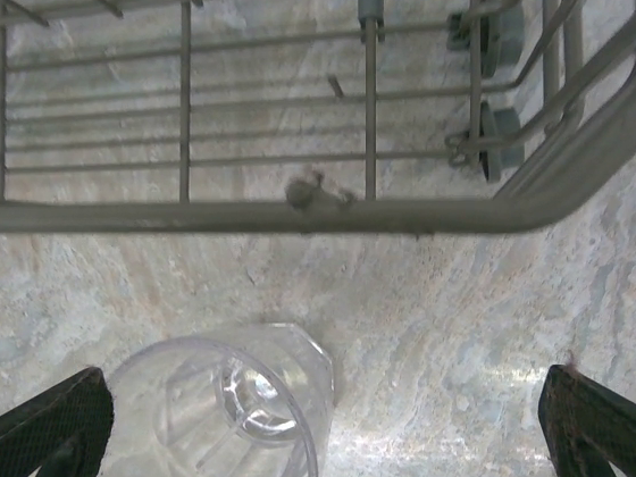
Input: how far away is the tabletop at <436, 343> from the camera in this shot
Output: Somewhere near 21.8 cm.
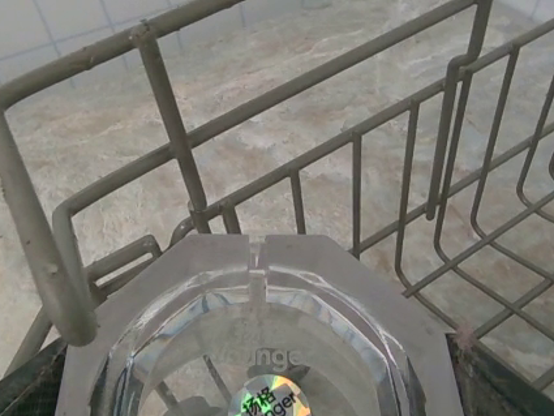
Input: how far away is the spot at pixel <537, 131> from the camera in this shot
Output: Somewhere near 28.9 cm.
